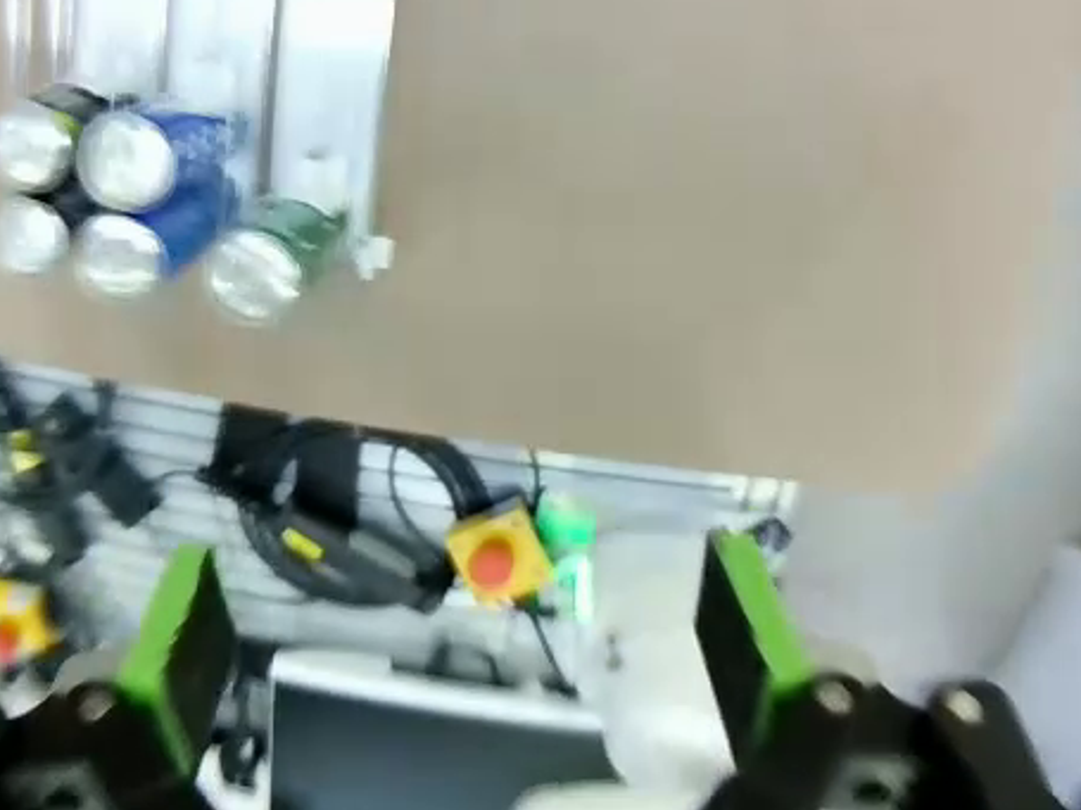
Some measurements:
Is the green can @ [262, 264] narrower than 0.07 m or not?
Yep

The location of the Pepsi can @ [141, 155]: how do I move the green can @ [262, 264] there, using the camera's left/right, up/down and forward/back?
0.062 m to the left / 0.055 m up / 0.014 m back

